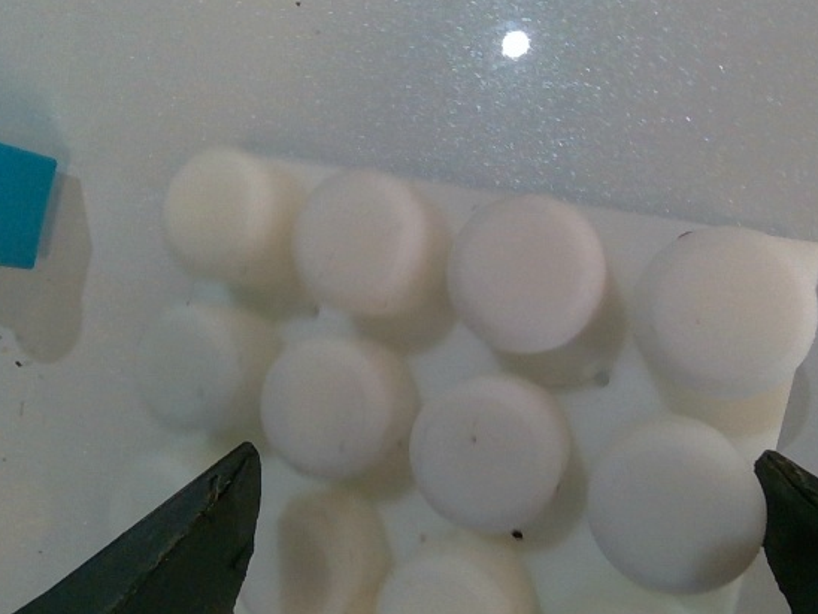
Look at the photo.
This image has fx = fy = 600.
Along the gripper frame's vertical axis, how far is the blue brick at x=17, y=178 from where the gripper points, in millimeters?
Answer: up: 29
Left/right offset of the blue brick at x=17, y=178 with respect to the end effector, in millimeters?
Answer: left: 124
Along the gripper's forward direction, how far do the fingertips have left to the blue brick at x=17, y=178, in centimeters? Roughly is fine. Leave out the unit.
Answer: 8
